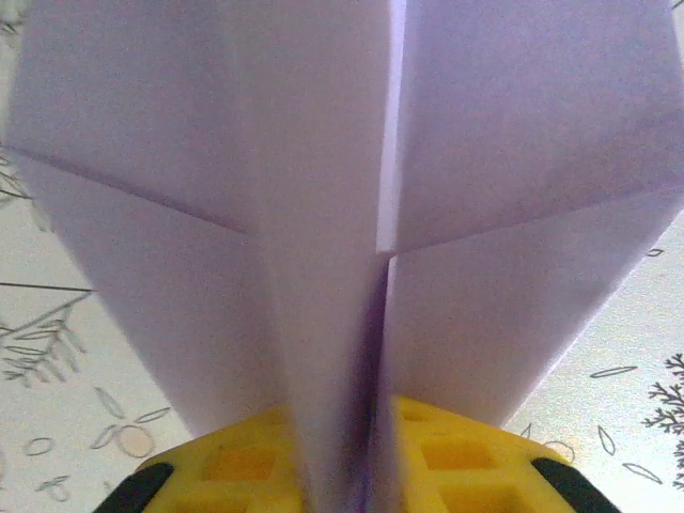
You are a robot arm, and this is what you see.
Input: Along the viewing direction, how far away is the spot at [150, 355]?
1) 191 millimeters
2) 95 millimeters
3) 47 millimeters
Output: 2)
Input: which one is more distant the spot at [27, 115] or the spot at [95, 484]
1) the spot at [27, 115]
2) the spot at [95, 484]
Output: 2)
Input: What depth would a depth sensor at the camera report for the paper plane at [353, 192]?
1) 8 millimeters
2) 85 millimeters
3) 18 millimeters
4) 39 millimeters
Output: 2)
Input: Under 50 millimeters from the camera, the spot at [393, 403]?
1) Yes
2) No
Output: 2)
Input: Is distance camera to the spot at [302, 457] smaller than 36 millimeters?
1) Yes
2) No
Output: 2)
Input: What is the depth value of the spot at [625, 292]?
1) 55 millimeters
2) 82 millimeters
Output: 2)
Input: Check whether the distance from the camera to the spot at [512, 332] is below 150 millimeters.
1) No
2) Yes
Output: 2)
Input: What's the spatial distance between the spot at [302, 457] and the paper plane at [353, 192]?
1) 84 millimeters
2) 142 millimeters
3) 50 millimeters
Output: 3)
